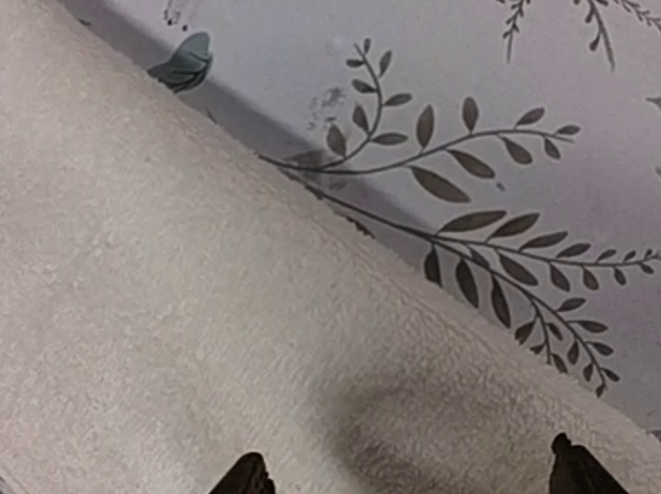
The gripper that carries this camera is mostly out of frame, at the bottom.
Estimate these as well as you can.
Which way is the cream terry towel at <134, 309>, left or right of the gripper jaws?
left
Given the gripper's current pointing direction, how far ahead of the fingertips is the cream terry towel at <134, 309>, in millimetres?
39
